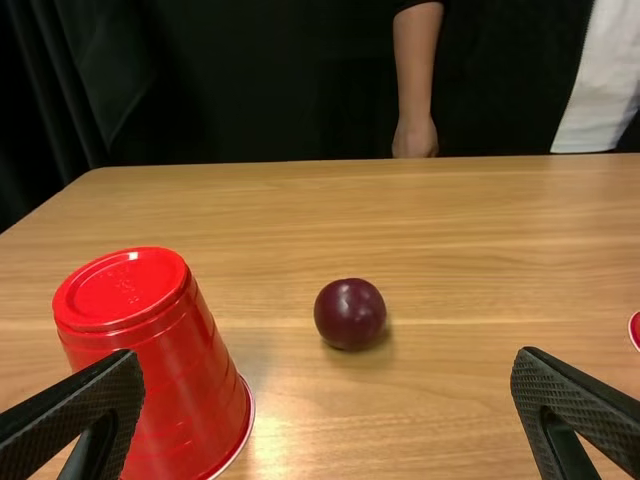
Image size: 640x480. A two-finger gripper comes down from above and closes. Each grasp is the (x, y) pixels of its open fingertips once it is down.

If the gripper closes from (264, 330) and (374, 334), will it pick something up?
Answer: No

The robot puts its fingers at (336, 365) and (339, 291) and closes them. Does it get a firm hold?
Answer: Yes

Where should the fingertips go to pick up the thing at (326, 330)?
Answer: [[296, 322], [405, 326]]

